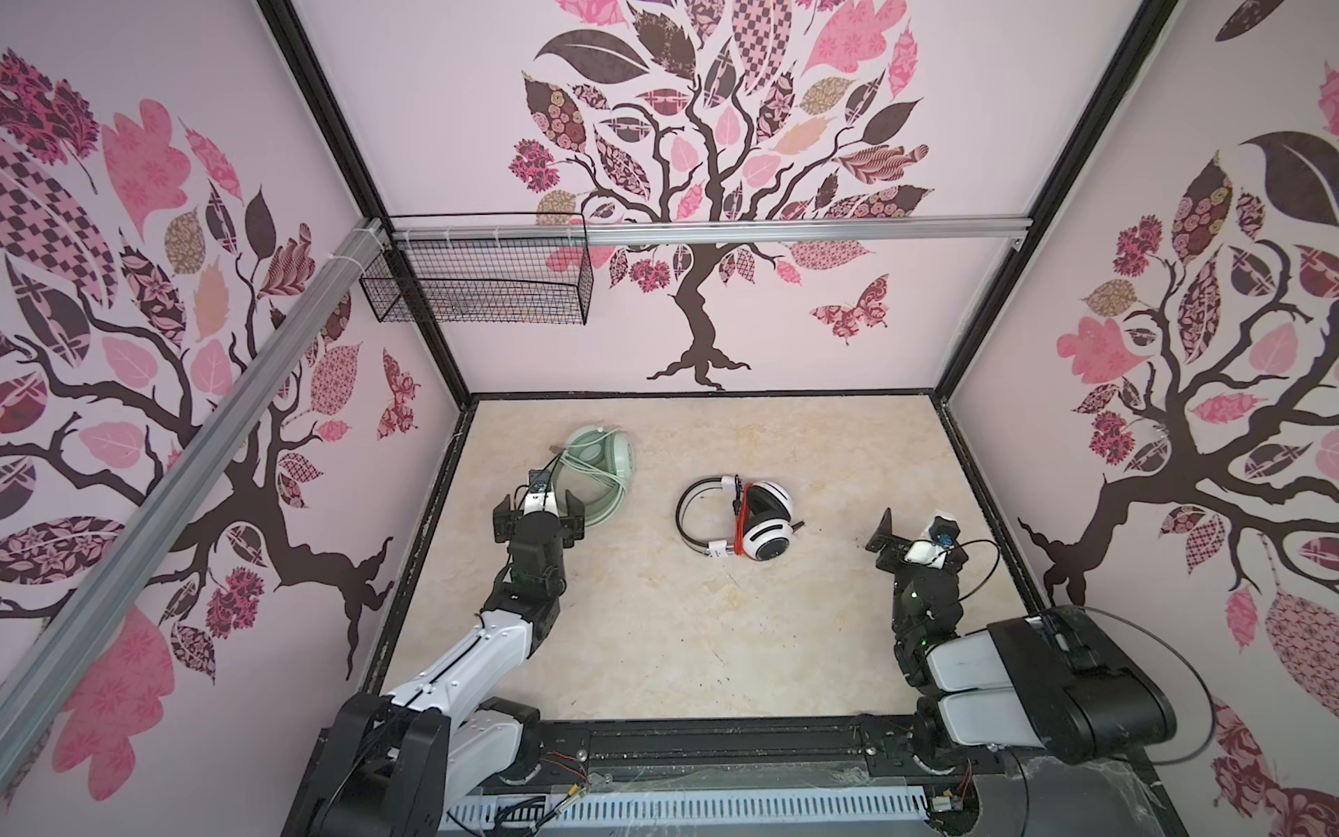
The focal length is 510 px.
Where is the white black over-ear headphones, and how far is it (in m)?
(766, 524), 0.899 m
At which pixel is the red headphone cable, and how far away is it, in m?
(743, 502), 0.952 m
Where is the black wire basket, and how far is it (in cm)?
(533, 268), 95.9 cm
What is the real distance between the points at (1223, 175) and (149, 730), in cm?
139.3
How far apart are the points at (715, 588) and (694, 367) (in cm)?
54.3
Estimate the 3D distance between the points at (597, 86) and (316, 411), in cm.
65.8
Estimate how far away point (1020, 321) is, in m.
1.062
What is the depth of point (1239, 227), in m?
0.611
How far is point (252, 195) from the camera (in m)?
0.657
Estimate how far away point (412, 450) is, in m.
1.051
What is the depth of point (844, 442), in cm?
115.0
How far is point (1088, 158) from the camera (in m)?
0.830
